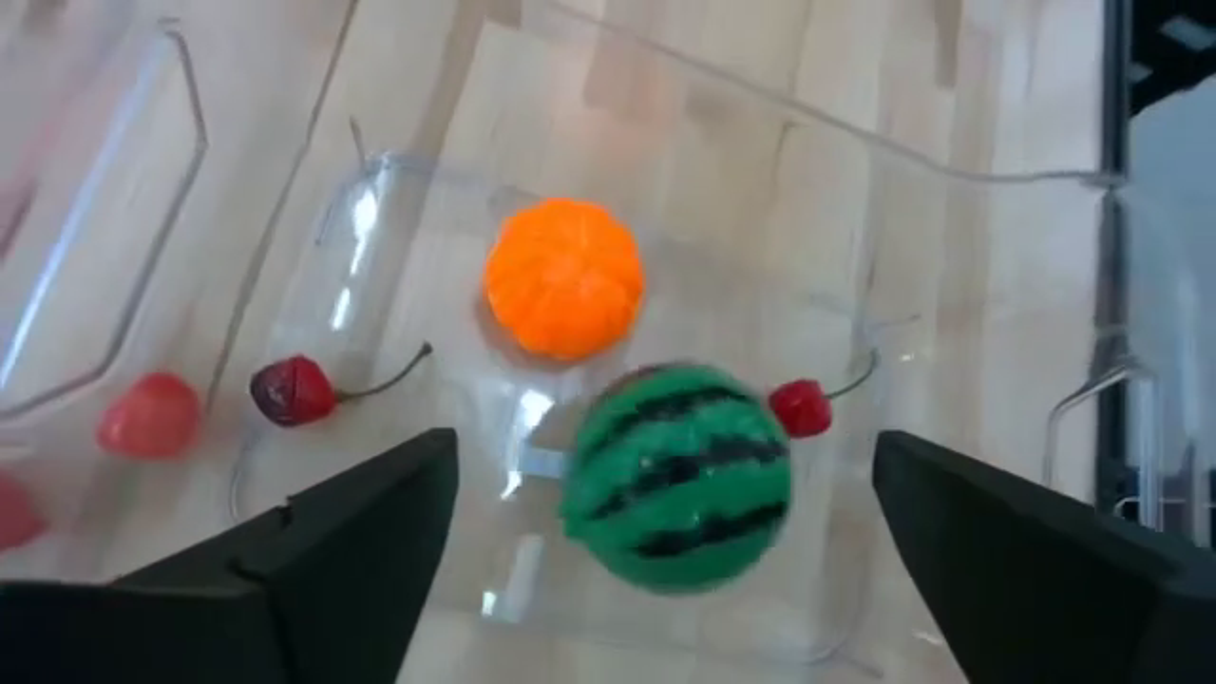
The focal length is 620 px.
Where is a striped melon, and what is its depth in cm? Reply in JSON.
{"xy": [679, 472], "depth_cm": 16.3}
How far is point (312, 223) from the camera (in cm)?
22.4
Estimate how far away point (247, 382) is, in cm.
20.6
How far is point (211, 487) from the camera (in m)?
0.196
